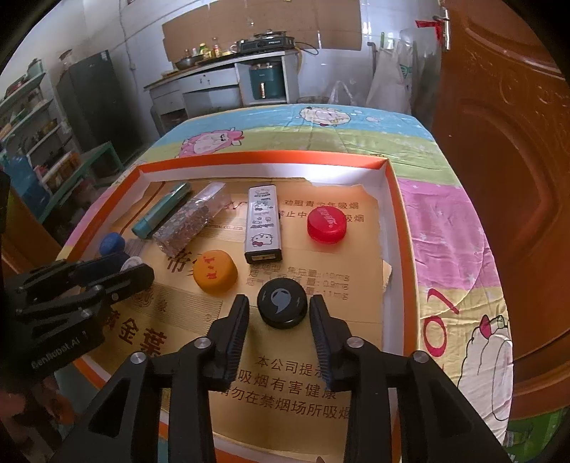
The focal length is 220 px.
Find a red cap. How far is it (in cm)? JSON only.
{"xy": [325, 220], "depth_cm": 15.5}
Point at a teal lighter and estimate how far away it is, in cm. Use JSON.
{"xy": [149, 222], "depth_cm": 18.1}
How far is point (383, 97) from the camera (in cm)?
90.6
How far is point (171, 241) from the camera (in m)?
0.15
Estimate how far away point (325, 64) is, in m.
1.29
